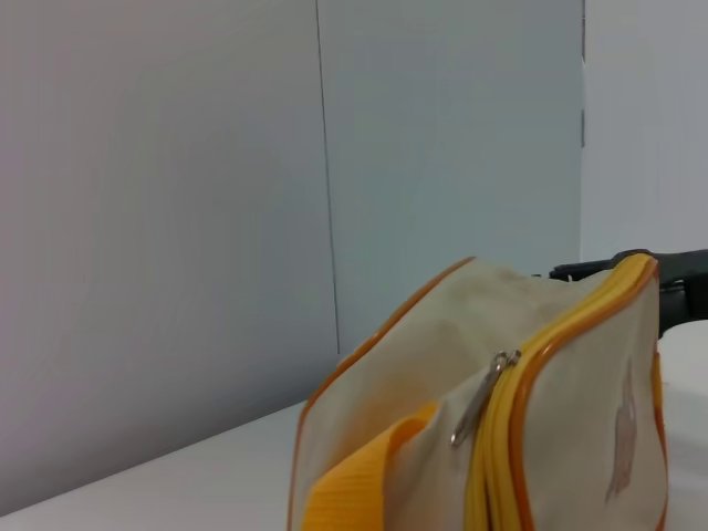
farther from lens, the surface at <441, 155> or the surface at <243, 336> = the surface at <441, 155>
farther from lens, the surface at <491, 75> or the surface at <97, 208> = the surface at <491, 75>
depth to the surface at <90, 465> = 43cm
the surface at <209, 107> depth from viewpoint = 47cm
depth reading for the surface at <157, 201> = 45cm
